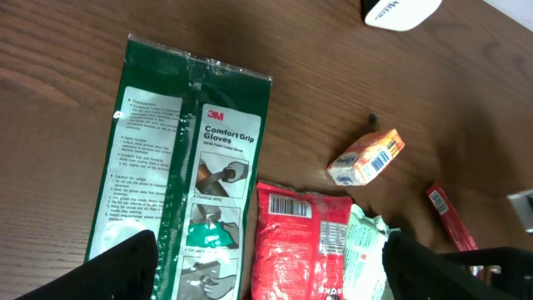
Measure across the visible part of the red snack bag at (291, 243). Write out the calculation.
Physical span ≈ 8.9 cm
Opposite edges: (256, 241), (344, 246)
Span in the image = sqrt((344 - 256)^2 + (246 - 241)^2) = 88 px
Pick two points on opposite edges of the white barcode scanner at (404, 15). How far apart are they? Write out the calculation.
Physical span ≈ 8.0 cm
Opposite edges: (365, 15), (429, 15)
Span in the image = 429 - 365 = 64 px
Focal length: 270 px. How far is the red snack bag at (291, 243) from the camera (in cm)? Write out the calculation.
Distance from the camera = focal length * physical span / span in the image = 270 * 8.9 / 88 = 27.3 cm
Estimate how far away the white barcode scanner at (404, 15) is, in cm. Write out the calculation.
Distance from the camera = focal length * physical span / span in the image = 270 * 8.0 / 64 = 33.8 cm
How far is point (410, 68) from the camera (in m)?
0.385
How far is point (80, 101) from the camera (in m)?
0.233
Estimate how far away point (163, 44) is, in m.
0.263
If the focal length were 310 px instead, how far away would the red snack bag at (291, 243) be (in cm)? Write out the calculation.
Distance from the camera = focal length * physical span / span in the image = 310 * 8.9 / 88 = 31.4 cm
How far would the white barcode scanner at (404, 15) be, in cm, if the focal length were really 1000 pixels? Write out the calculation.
Distance from the camera = focal length * physical span / span in the image = 1000 * 8.0 / 64 = 125.0 cm
